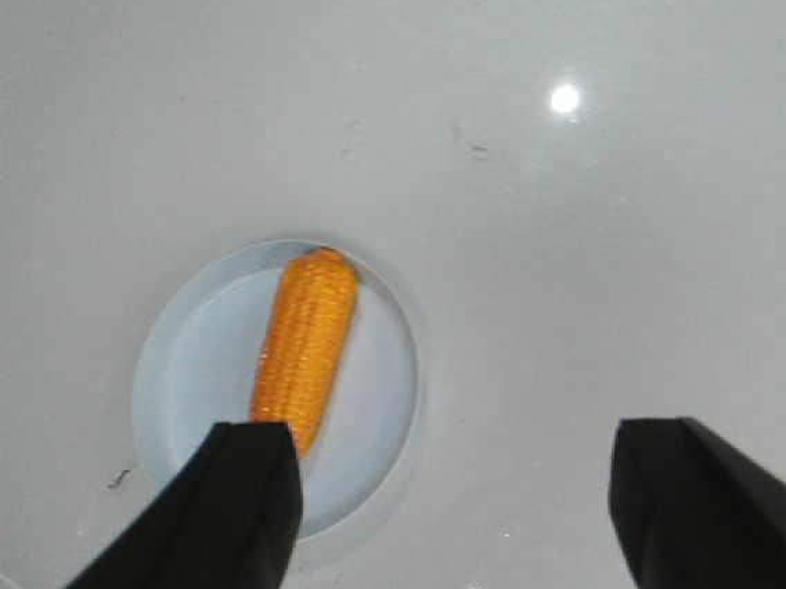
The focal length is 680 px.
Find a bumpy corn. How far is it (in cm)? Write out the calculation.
Position in the image: (314, 296)
Edge pixels: (264, 340), (338, 358)
Apparent size = √((338 − 264)² + (358 − 340)²) = 76 px
Actual size ≈ 4.4 cm
Distance from the camera = focal length × actual size ÷ apparent size = 680 × 4.4 ÷ 76 = 39.4 cm
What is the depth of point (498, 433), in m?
0.403
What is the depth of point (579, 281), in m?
0.415
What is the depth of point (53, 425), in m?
0.453
